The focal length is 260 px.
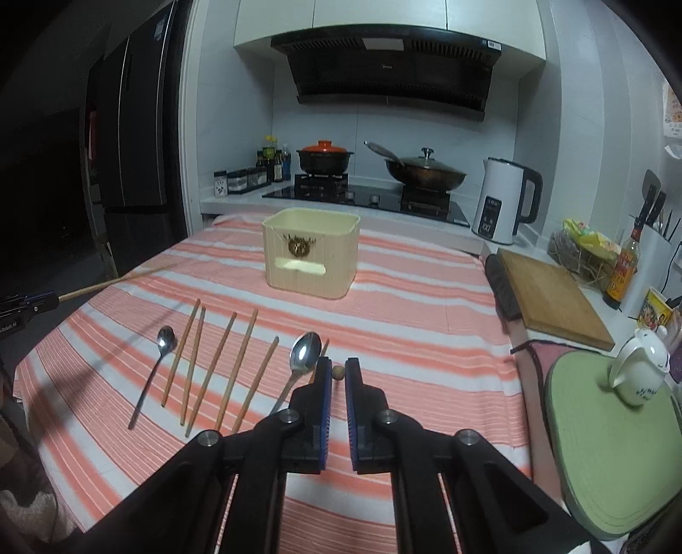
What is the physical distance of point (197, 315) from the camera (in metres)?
0.409

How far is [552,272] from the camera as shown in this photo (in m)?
0.465

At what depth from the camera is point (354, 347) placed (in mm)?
371

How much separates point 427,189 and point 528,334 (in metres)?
0.698

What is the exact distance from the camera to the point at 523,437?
8.62 inches

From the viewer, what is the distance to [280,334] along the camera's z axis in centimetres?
38.6

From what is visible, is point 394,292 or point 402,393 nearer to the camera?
point 402,393

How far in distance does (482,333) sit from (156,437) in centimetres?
49.8

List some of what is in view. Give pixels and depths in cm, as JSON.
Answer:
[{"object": "cream slatted box", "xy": [310, 256], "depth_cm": 43.7}]

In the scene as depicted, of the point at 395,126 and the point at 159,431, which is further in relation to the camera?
the point at 395,126

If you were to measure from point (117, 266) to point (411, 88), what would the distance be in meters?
2.030

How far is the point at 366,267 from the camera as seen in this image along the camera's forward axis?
57.5 centimetres

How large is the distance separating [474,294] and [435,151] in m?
0.900

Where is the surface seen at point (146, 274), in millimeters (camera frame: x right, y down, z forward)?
(-461, -49, 513)

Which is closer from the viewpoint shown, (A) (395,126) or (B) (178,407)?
(B) (178,407)

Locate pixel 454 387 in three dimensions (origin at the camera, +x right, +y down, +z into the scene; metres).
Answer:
(0.156, 0.122, 0.308)

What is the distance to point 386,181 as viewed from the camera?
120.8cm

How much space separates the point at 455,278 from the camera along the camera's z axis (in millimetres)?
553
